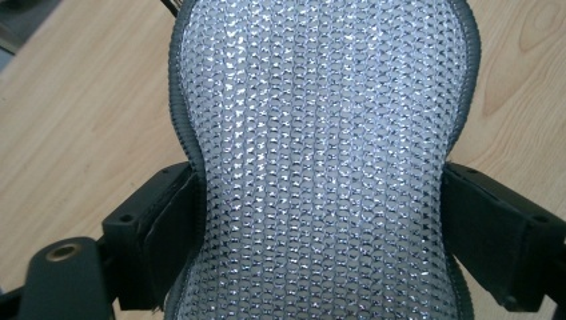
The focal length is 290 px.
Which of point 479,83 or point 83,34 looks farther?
point 83,34

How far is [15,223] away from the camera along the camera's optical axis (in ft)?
0.944

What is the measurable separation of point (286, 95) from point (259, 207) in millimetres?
32

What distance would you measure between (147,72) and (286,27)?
10.27 inches

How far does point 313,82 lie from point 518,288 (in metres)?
0.068

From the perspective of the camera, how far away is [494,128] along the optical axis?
197mm

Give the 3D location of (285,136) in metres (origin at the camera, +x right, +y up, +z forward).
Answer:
(0.000, 0.007, 0.081)

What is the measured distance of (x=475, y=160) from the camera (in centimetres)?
19.4

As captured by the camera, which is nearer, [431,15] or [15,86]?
[431,15]

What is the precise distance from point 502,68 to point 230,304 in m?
0.238

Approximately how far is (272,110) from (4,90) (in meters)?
0.432

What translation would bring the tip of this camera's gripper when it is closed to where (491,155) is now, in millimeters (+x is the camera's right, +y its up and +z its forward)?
(130, 11, 79)

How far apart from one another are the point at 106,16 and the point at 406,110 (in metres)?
0.382

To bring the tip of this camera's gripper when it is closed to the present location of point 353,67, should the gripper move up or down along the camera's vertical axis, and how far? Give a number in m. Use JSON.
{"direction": "up", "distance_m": 0.033}

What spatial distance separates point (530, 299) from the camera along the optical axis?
2.48 inches

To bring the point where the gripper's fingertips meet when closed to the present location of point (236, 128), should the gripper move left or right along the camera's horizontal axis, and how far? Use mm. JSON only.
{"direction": "left", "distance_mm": 23}

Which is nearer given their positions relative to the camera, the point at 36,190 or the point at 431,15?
the point at 431,15

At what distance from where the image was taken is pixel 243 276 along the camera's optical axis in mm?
81

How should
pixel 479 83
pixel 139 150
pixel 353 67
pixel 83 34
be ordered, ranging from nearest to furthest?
pixel 353 67, pixel 479 83, pixel 139 150, pixel 83 34

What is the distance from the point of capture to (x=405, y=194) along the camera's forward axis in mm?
81

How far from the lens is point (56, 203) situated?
11.08 inches

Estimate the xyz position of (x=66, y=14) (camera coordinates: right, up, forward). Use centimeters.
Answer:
(-26.9, 18.1, 35.5)

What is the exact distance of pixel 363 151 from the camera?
8.0 cm

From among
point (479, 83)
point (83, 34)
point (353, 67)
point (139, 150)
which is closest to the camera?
point (353, 67)

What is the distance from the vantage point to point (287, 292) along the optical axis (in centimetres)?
8.1

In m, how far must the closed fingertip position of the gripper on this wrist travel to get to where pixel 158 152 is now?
0.197

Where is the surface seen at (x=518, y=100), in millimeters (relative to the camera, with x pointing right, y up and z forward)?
(162, 41, 198)
